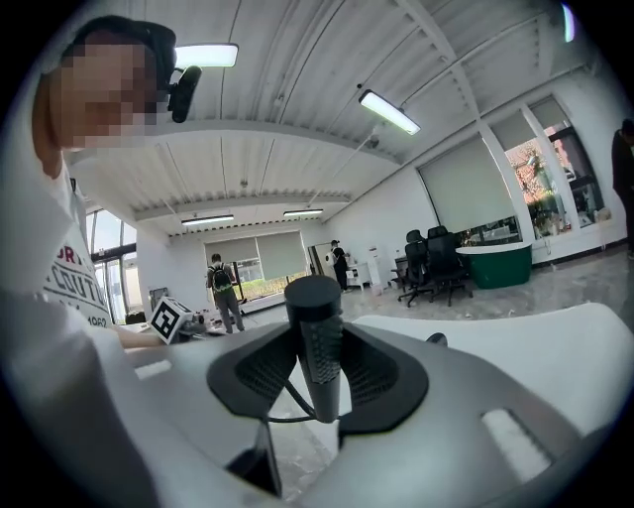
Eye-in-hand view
Is the camera closer to the surface at (x=238, y=250) than to the surface at (x=392, y=119)? Write 1 for yes and 0 for no. 0
depth from camera for the surface at (x=350, y=204)
I need it in feet. Tell me briefly. I'd estimate 15.1 ft.
how much farther is the surface at (x=234, y=251) compared to the surface at (x=417, y=143)
I need it in feet. Tell me briefly. The surface at (x=234, y=251) is 6.1 ft farther back.
